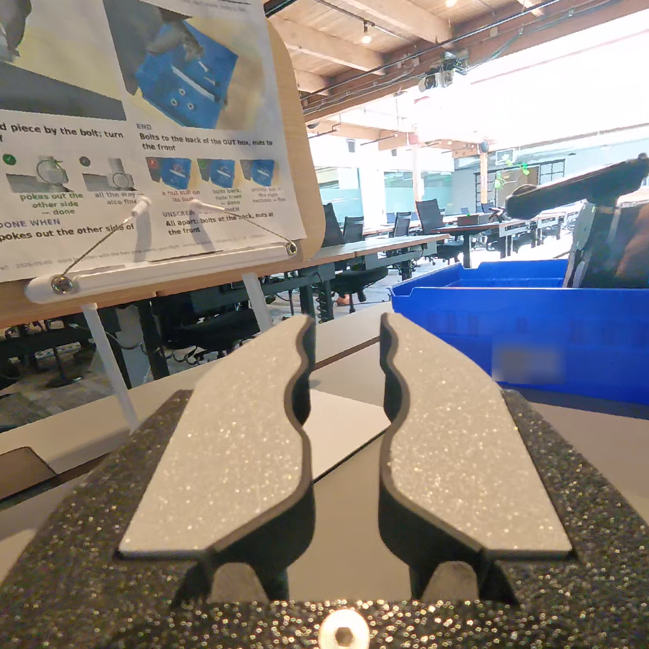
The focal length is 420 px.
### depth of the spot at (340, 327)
About 73.5 centimeters.

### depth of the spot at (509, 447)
About 7.5 centimeters.

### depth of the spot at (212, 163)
About 37.3 centimeters.

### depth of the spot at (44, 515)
About 29.9 centimeters.

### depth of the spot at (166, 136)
About 34.6 centimeters.

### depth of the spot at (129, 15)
About 33.2 centimeters.

